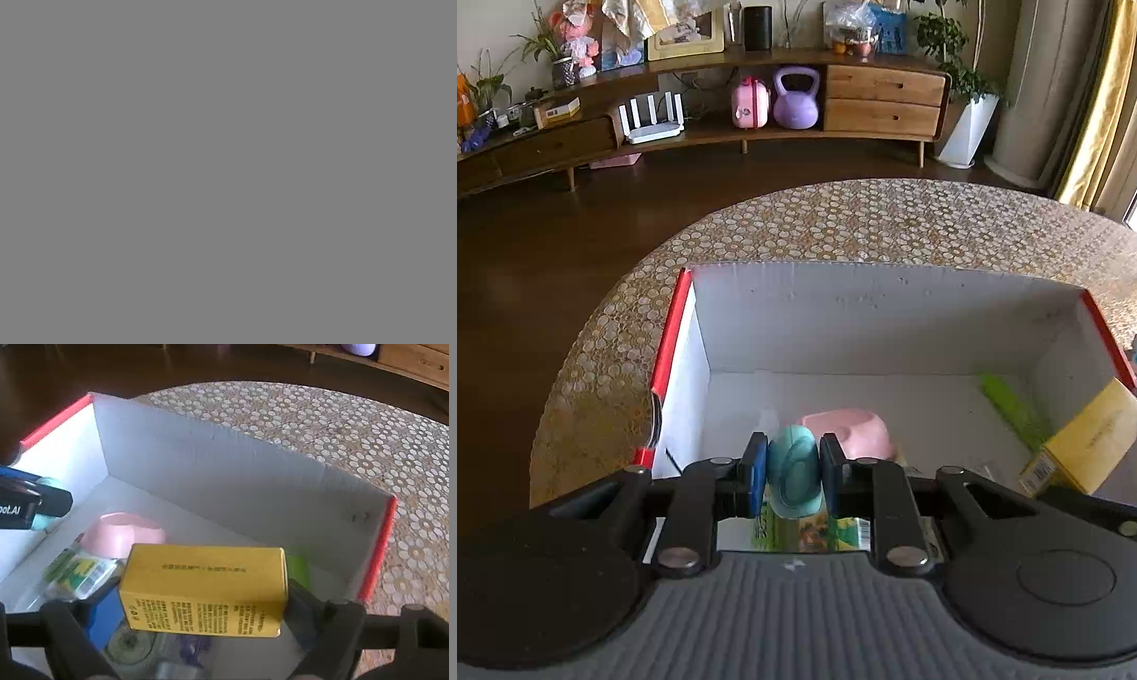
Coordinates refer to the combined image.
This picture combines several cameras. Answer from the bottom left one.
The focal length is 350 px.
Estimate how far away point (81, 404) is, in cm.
29.6
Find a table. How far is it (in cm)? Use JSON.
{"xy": [446, 488], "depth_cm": 35.6}
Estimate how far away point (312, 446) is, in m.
0.410
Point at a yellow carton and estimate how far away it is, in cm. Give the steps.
Location: (206, 590)
Edges: (119, 588), (287, 593)
Apparent size = √((287 - 119)² + (593 - 588)²) = 168 px
Real size ≈ 6.1 cm
Distance from the camera = focal length · real size / apparent size = 350 · 6.1 / 168 = 12.7 cm
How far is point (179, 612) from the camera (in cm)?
12.5
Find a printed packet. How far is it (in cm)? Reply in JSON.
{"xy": [79, 569], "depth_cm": 24.6}
